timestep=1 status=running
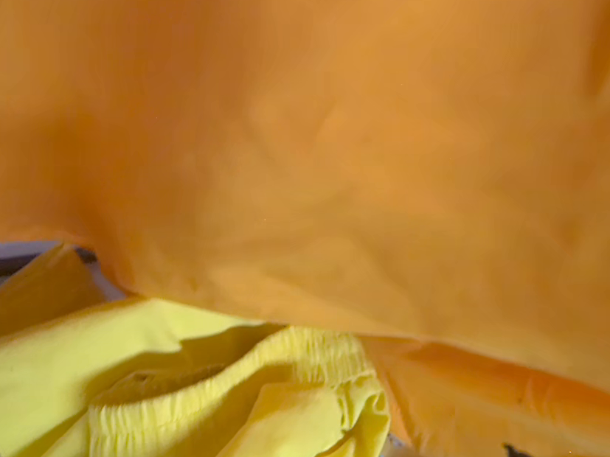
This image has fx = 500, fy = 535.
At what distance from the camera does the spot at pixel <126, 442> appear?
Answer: Approximately 0.248m
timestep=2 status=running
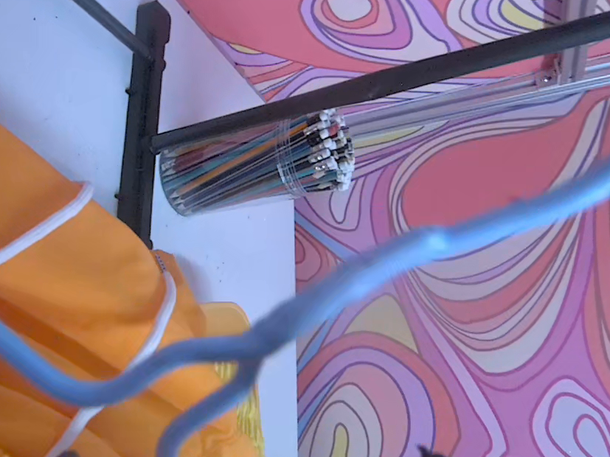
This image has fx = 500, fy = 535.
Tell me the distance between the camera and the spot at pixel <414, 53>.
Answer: Approximately 0.755m
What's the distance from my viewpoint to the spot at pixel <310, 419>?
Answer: Approximately 0.811m
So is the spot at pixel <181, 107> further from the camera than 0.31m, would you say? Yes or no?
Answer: Yes
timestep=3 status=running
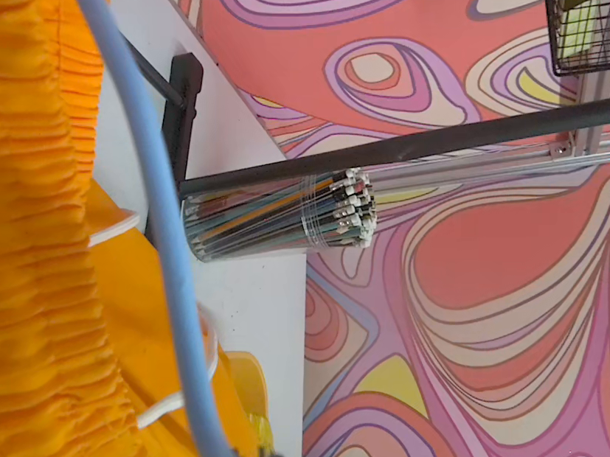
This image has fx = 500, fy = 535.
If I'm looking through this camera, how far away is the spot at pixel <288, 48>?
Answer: Approximately 0.650m
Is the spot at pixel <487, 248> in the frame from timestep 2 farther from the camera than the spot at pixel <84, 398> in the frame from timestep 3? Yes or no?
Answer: Yes
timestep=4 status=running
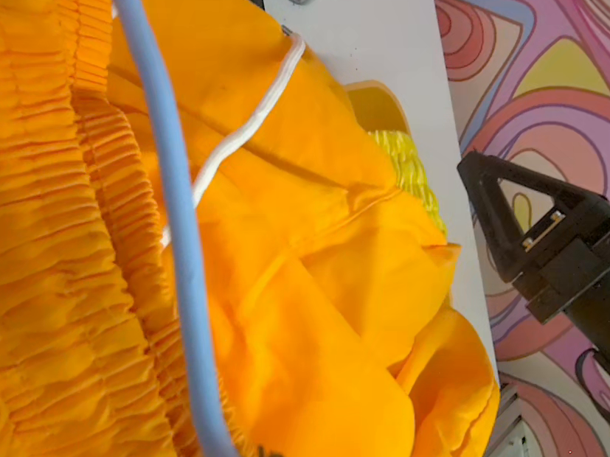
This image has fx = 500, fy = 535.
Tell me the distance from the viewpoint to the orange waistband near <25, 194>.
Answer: Approximately 0.105m
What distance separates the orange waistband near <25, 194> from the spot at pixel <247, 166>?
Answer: Approximately 0.097m
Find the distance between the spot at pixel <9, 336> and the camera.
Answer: Approximately 0.100m
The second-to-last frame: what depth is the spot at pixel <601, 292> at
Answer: Approximately 0.760m
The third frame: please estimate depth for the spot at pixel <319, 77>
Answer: Approximately 0.701m
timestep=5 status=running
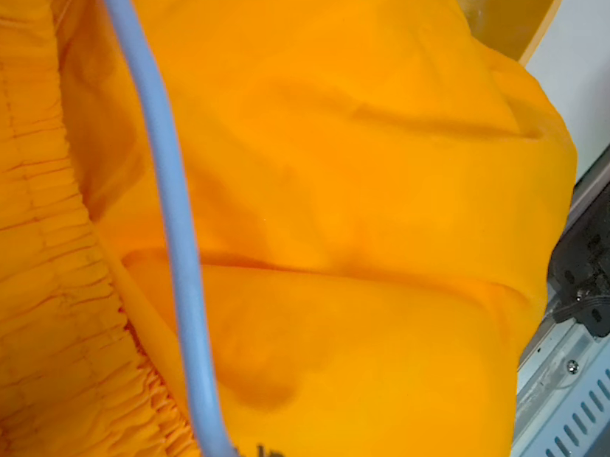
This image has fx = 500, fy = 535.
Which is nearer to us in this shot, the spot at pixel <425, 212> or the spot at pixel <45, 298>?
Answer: The spot at pixel <45, 298>
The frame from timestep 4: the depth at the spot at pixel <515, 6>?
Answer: Approximately 0.726m
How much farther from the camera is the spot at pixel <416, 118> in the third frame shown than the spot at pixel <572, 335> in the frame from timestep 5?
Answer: 0.383m
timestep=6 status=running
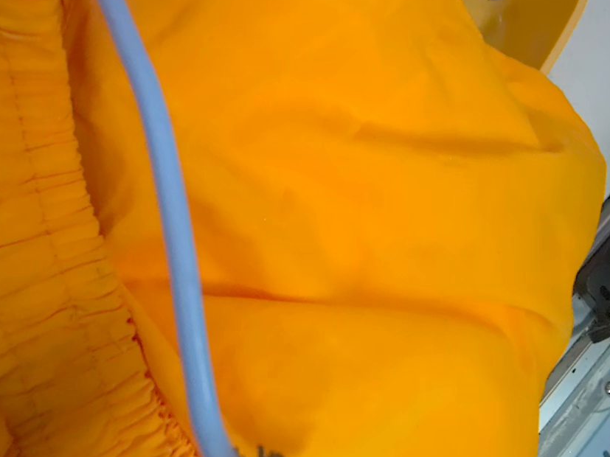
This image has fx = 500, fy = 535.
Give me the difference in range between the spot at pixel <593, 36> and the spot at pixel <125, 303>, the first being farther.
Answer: Approximately 0.289m
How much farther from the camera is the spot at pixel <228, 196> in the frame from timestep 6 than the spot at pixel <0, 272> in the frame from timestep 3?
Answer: 0.038m
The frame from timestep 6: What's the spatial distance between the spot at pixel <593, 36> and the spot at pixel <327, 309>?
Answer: Approximately 0.377m
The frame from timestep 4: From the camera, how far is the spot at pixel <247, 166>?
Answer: Approximately 0.192m
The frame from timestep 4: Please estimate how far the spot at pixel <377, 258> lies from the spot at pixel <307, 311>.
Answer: Approximately 0.045m
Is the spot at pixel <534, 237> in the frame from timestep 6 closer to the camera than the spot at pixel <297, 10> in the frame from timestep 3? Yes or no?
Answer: Yes
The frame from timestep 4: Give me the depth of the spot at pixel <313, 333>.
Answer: Approximately 0.184m
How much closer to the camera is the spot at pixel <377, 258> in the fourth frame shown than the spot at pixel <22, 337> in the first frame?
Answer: 0.034m
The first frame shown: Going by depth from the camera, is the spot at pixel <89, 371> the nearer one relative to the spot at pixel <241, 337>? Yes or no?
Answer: Yes
